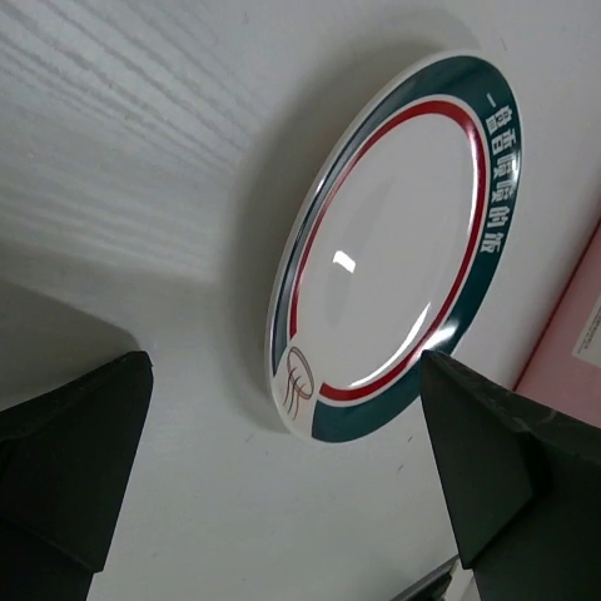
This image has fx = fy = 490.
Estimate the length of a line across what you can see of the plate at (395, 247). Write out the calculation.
True span ≈ 16.8 cm
Edges: (315, 439), (474, 54)
Span in the image = sqrt((474 - 315)^2 + (439 - 54)^2) = 417 px
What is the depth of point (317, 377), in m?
0.21
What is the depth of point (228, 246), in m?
0.15
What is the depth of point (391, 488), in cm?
36.6
